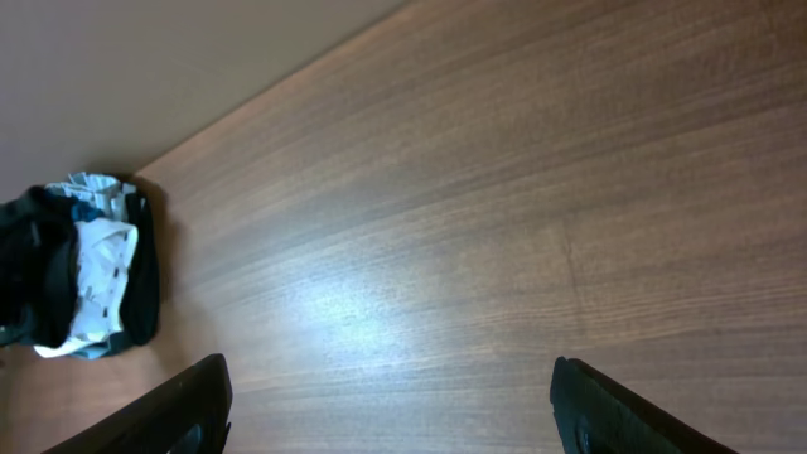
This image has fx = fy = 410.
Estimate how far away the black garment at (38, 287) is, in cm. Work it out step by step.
Actual span: about 21.2 cm
Endpoints: (38, 187), (38, 343)
Span in pixels = 343 - 187 = 156 px
Distance = focal length * actual span / span in pixels = 410 * 21.2 / 156 = 55.7 cm
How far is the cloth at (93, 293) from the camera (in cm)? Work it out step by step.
Actual span: about 18.6 cm
Endpoints: (74, 351), (117, 223)
Span in pixels = sqrt((117 - 74)^2 + (351 - 223)^2) = 135 px
Distance = focal length * actual span / span in pixels = 410 * 18.6 / 135 = 56.5 cm
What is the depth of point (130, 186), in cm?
63.9
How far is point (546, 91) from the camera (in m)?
0.36
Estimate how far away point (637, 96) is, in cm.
32.5
